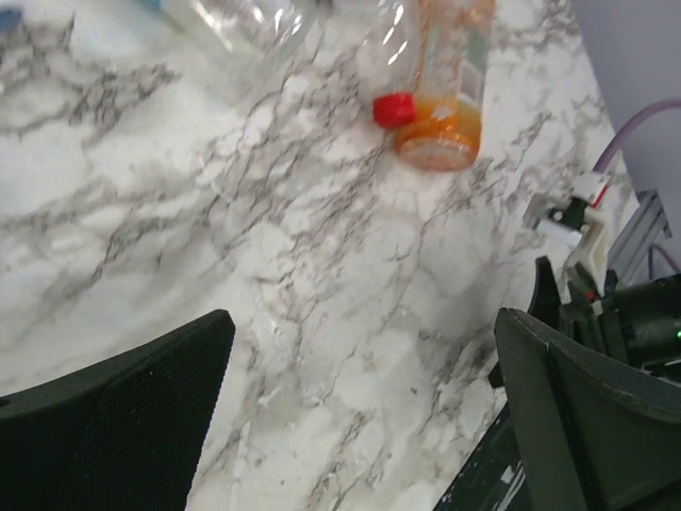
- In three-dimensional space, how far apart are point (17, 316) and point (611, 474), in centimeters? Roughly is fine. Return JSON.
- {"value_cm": 26}
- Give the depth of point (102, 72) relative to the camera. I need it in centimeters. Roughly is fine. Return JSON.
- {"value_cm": 27}
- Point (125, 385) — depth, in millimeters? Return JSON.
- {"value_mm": 93}
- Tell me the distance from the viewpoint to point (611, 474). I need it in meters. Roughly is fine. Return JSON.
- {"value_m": 0.07}
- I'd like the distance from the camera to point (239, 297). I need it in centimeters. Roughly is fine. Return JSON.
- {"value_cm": 30}
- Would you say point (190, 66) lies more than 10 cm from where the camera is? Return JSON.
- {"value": true}
